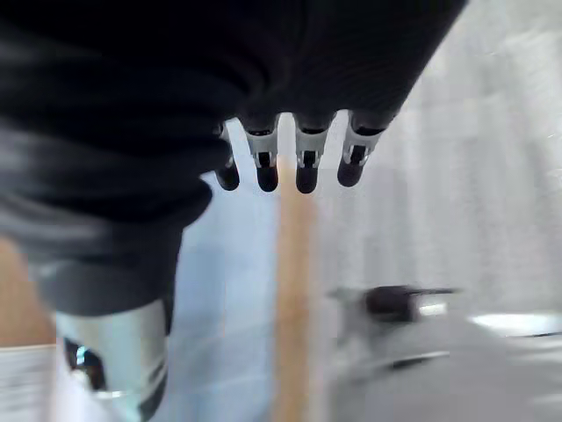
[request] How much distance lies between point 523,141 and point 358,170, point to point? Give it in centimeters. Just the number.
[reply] 64.7
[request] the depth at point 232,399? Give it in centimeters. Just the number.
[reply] 36.3
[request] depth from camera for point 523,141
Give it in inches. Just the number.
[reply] 22.1
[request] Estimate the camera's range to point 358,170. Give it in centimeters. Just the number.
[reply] 14.5
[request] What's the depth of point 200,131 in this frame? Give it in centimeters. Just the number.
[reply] 6.3
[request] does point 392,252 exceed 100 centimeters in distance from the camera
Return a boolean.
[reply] false
